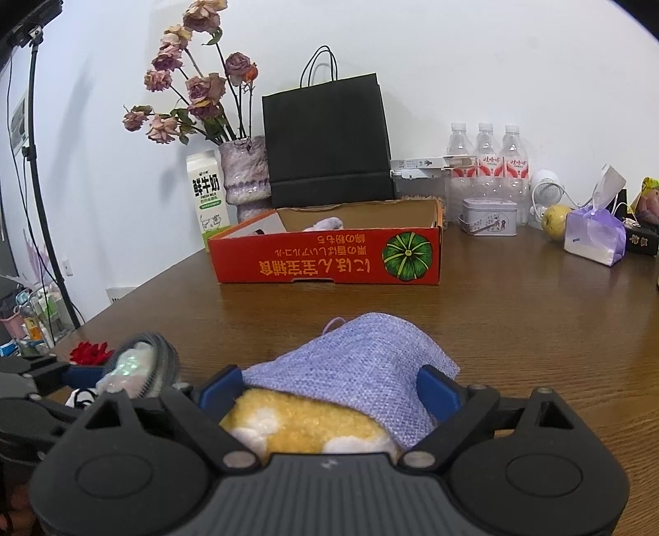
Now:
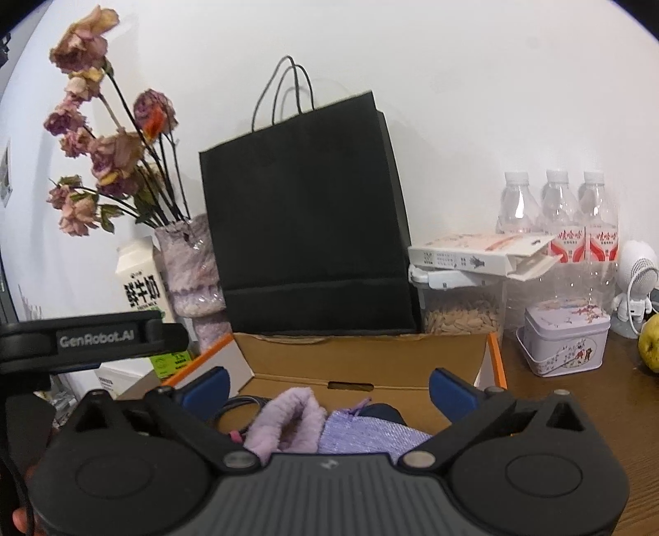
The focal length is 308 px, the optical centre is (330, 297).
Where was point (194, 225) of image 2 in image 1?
[254, 141]
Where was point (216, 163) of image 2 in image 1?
[274, 104]
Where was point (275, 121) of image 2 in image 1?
[311, 83]
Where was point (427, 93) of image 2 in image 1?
[407, 75]
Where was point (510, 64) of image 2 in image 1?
[462, 60]
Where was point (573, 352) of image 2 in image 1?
[491, 220]
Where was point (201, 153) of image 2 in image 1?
[263, 97]
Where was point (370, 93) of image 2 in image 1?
[374, 74]
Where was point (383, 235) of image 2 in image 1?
[376, 148]
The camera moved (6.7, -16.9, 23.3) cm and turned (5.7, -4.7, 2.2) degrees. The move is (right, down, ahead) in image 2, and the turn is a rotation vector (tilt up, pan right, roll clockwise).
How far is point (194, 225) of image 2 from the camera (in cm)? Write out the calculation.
Match in image 1: (254, 141)
Lens distortion: too large to triangulate
Estimated depth ≈ 40.1 cm
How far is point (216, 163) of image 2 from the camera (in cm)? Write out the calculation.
Match in image 1: (274, 104)
Lens distortion: too large to triangulate
Estimated depth ≈ 35.6 cm
